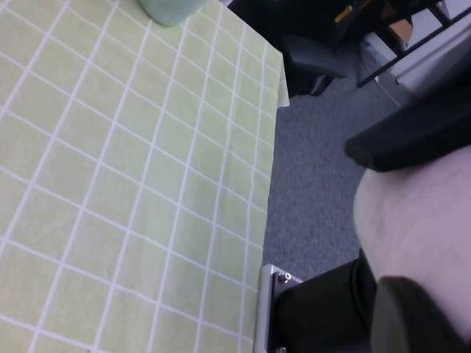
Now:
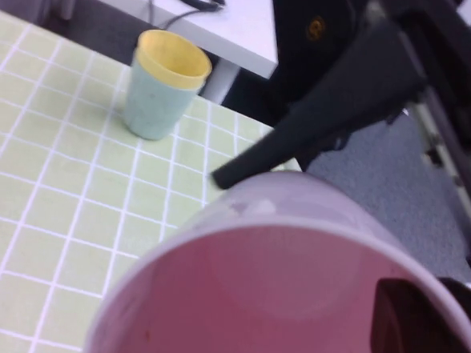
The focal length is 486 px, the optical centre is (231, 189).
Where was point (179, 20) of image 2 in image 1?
out of view
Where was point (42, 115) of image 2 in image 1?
out of view
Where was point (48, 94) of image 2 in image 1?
out of view
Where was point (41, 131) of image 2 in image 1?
out of view
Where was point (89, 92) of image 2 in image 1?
out of view
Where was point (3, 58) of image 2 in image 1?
out of view
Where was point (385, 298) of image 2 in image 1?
on the gripper
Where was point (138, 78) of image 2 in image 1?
out of view
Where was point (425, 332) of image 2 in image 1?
on the gripper
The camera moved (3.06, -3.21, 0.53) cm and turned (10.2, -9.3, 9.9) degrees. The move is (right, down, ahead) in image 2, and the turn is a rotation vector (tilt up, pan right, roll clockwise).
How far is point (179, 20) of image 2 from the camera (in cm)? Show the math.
Match in image 1: out of view, so can't triangulate
Depth ≈ 64.3 cm
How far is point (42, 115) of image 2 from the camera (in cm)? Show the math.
Match in image 1: out of view, so can't triangulate
Depth ≈ 48.0 cm
